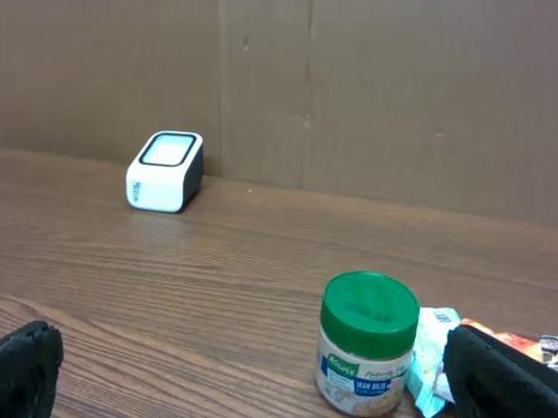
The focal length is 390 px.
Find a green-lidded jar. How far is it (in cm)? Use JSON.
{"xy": [366, 344], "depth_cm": 24.7}
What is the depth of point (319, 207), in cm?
58.7
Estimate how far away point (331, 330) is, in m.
0.261
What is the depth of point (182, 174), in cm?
55.1
